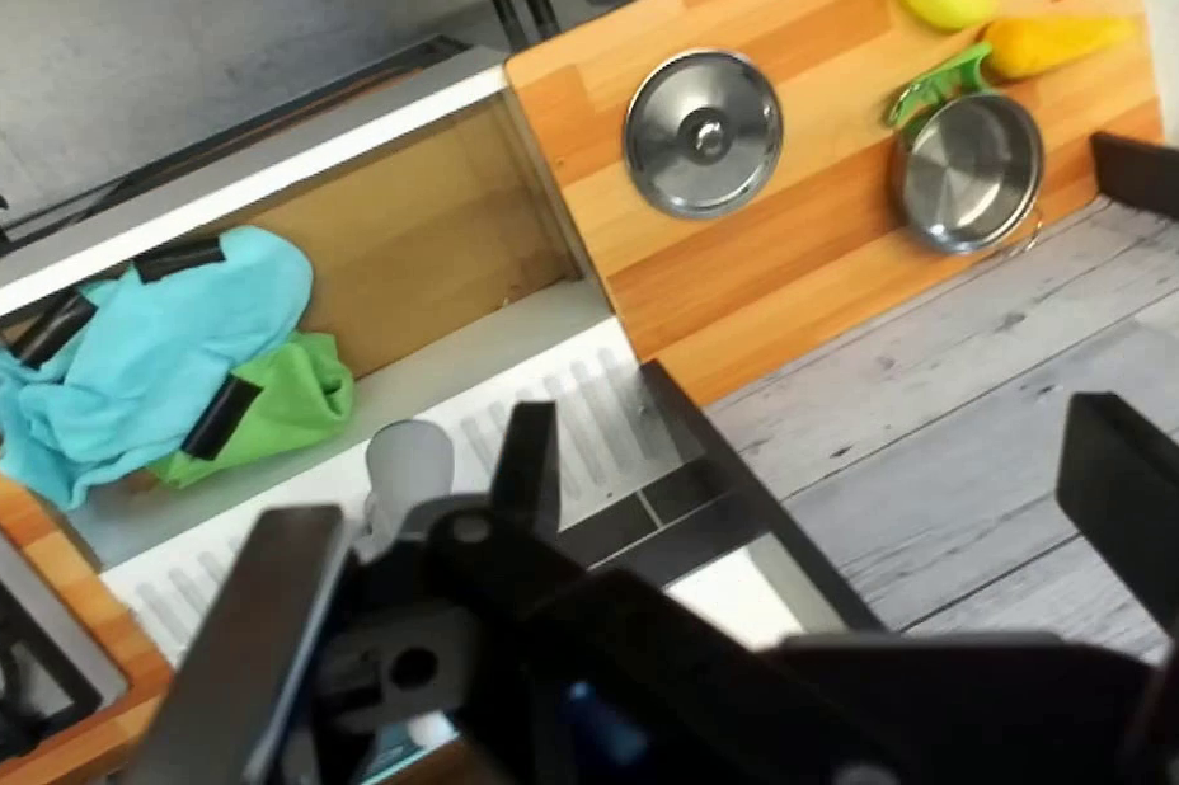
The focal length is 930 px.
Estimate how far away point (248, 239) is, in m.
0.56
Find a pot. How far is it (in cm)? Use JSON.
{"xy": [970, 172], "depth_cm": 58.2}
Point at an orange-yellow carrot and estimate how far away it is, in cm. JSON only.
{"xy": [1057, 45], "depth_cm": 54.3}
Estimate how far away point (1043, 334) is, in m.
0.53
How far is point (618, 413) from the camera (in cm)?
57.6
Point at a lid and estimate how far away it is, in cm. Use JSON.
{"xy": [703, 135], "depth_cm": 52.7}
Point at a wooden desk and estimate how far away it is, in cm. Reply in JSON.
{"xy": [842, 123], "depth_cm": 55.4}
